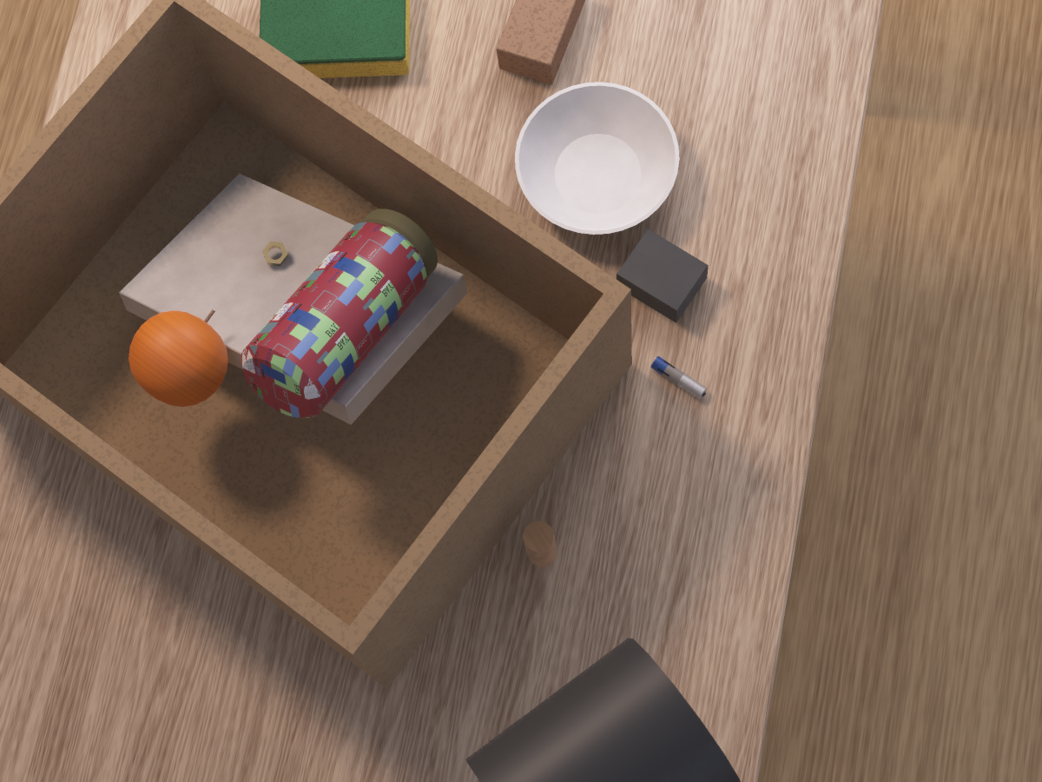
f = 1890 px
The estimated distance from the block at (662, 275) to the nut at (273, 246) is 1 ft.
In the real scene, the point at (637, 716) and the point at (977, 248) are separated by 4 ft, point to point.
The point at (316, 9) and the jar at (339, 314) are 1 ft apart.
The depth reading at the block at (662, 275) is 5 ft.
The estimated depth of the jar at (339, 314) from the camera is 4 ft.
